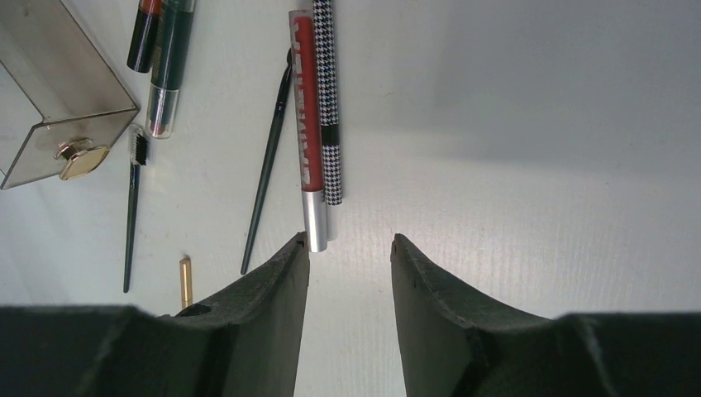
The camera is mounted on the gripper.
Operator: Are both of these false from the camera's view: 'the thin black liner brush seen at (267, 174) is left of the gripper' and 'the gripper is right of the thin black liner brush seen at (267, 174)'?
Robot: no
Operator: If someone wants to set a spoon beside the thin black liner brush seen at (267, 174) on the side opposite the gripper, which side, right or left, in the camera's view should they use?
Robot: left
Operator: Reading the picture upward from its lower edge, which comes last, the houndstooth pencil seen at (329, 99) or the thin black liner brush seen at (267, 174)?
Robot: the houndstooth pencil
